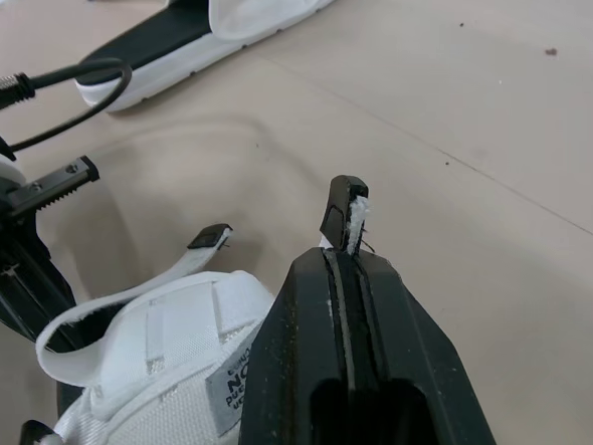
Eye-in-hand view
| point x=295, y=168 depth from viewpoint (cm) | 24.1 |
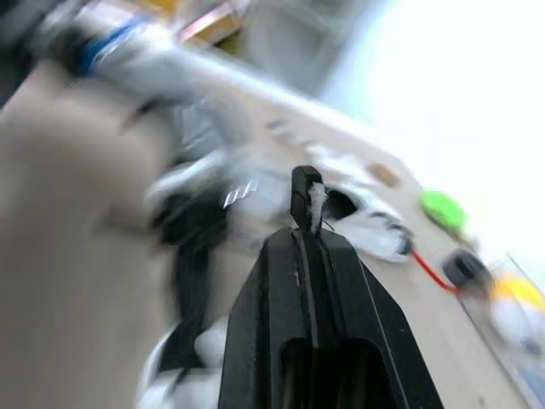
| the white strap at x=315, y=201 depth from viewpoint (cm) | 9.4 |
